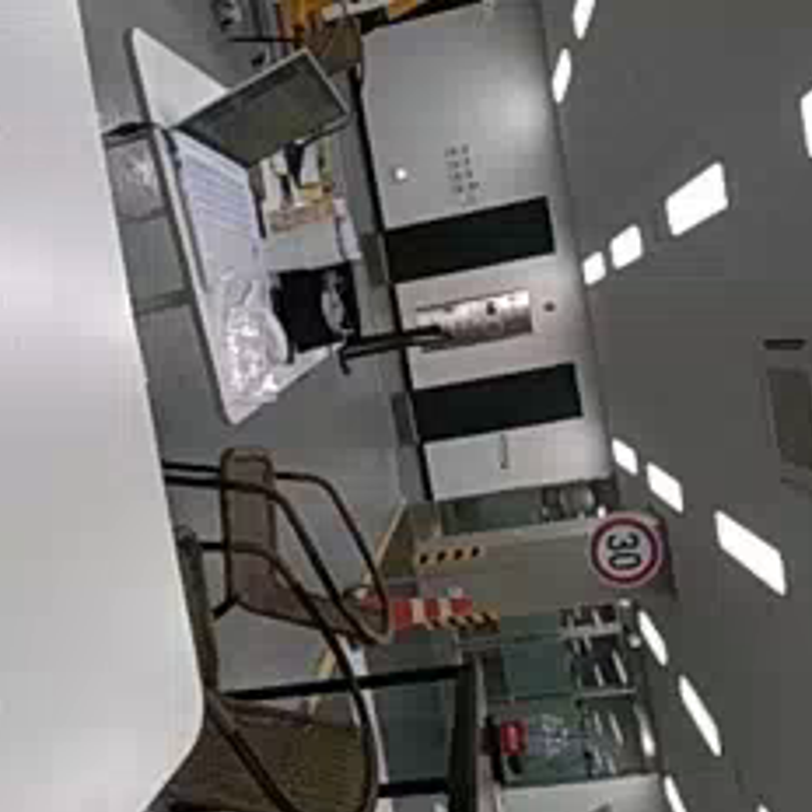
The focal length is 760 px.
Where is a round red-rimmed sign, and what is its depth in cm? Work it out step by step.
Location: (628, 547)
Edge pixels: (593, 551), (663, 551)
Size in the image = 663 - 593 = 70 px
Physical size ≈ 42.4 cm
Distance = focal length × physical size / size in the image = 760 × 42.4 / 70 = 460.3 cm
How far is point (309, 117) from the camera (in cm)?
133.6
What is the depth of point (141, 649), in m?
0.582
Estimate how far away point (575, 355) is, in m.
9.713
